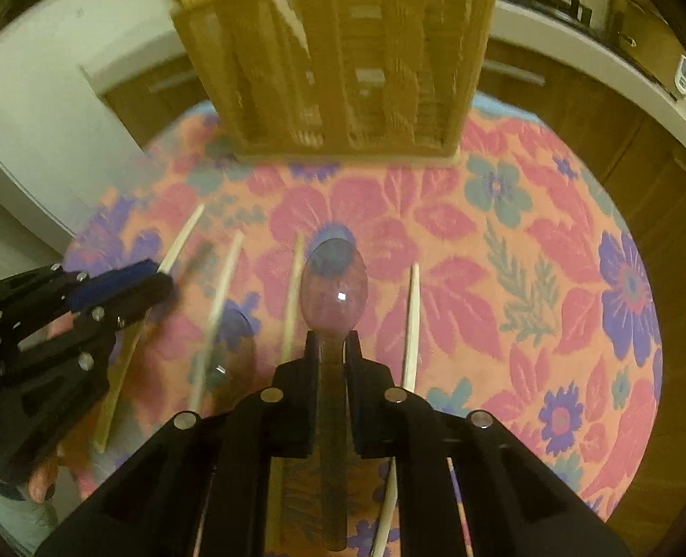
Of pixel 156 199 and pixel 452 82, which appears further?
pixel 156 199

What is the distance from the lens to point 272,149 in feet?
0.642

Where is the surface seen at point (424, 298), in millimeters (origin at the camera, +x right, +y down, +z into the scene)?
(46, 12, 155)

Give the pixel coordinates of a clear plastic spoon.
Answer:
[334, 288]

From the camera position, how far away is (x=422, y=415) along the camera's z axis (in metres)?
0.070

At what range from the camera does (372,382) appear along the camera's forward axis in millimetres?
88

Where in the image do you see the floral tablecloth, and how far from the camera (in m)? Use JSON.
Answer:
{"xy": [539, 274], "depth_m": 0.153}

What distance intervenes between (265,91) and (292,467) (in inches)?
8.82

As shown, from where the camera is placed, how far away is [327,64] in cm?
12.5

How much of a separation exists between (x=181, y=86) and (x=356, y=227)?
42.7 cm

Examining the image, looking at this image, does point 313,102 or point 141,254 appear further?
point 141,254

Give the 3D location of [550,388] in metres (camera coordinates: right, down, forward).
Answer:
(0.126, 0.067, 0.125)

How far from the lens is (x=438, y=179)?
18.7 cm

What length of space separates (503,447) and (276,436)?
0.201ft

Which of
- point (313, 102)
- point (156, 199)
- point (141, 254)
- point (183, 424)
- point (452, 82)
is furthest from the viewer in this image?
point (156, 199)

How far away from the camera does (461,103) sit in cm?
14.0

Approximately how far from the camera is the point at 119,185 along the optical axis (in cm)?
22.7

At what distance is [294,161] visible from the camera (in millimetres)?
204

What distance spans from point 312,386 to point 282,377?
11mm
